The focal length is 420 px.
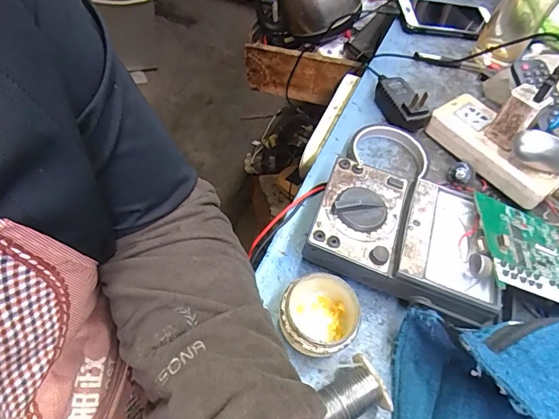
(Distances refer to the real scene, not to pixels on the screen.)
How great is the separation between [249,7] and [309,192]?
1676 mm

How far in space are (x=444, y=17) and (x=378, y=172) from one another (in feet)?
1.435

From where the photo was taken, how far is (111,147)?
258 mm

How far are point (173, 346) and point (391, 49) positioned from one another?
1.676 feet

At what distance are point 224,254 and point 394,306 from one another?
0.545 feet

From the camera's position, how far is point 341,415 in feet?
0.980

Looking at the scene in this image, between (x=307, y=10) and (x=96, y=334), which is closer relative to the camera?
(x=96, y=334)

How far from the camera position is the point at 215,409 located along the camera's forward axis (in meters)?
0.240

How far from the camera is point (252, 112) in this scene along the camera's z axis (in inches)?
67.78

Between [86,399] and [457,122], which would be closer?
[86,399]

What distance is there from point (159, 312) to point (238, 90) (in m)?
1.524

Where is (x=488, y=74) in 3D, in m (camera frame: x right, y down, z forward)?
(0.284, -0.183, 0.576)

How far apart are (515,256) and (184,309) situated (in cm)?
28.1

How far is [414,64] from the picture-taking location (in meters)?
0.580

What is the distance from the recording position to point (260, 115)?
171.1 cm

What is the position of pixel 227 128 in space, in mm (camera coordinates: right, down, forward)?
(-193, -301, 1569)

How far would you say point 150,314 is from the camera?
0.931 ft

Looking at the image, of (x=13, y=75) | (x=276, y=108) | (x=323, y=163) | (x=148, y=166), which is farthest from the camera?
(x=276, y=108)

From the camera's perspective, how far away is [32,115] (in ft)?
0.644

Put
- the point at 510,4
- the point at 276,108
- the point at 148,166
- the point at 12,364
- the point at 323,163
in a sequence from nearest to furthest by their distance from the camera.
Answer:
the point at 12,364, the point at 148,166, the point at 323,163, the point at 510,4, the point at 276,108

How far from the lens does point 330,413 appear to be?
297 millimetres

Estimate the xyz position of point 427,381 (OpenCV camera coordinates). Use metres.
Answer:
(0.117, 0.136, 0.335)

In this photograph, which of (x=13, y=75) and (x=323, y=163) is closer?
(x=13, y=75)
